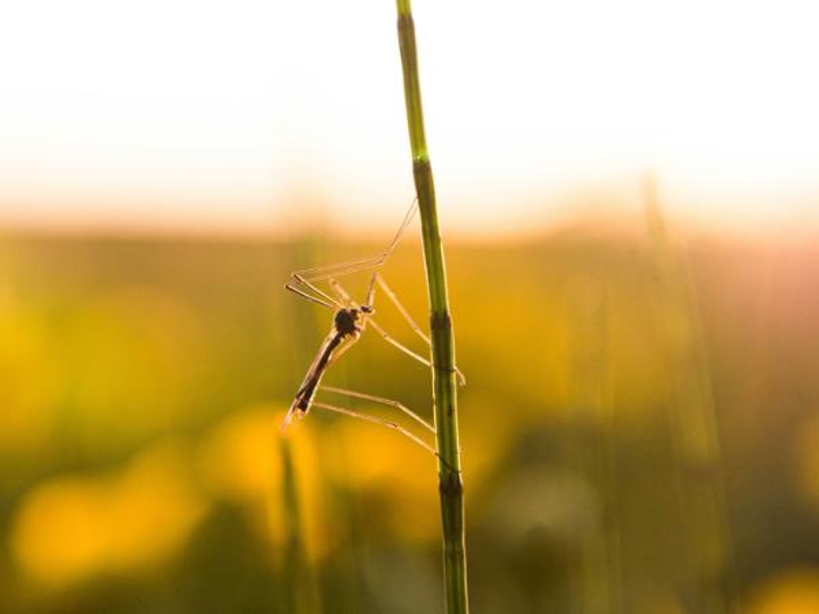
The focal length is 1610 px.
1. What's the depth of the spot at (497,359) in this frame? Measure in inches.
around 11.0 in
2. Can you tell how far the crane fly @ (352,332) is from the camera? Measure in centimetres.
around 20.1 cm
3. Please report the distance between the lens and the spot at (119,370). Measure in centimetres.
around 26.8 cm
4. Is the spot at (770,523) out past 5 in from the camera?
yes
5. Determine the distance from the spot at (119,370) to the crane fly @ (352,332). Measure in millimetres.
around 79 mm
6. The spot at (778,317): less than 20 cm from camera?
no
